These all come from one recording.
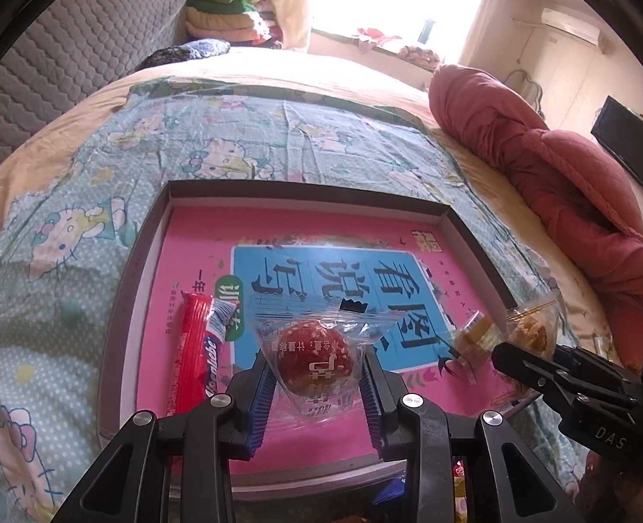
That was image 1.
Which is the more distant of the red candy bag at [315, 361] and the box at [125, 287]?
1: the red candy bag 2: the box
2
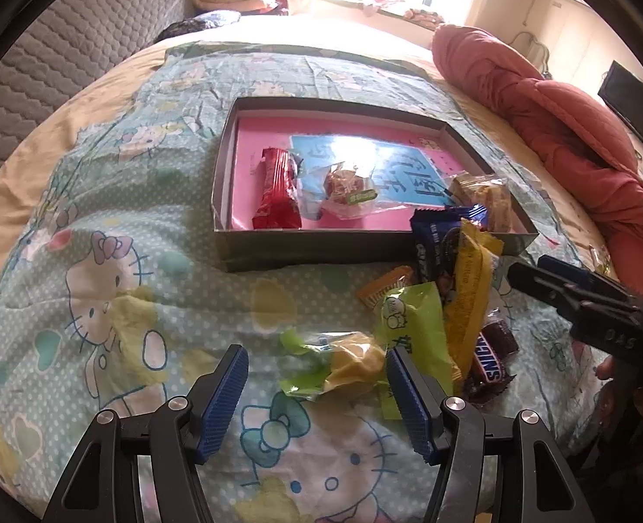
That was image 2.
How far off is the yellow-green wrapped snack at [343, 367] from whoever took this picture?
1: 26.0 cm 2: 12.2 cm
2
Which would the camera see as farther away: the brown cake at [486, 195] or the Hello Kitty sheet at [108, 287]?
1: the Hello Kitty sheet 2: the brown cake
2
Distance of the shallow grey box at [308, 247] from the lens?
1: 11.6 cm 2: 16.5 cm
2
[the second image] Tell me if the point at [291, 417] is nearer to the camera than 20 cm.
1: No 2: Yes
2
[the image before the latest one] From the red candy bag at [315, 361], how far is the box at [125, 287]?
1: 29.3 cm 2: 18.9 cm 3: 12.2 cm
3
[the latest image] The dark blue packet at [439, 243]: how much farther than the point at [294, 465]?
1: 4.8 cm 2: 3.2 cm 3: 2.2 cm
1
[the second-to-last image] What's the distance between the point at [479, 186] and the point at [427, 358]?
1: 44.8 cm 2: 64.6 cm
1
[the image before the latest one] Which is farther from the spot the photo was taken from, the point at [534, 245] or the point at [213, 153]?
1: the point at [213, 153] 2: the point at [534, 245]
2
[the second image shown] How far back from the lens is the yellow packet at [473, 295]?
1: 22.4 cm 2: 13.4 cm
2
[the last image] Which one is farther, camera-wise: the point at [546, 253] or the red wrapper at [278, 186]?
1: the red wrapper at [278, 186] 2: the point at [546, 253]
2
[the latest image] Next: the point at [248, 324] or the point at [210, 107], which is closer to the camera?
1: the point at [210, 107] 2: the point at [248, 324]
2
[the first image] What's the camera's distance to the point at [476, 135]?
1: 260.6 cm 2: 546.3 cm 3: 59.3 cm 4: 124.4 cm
3
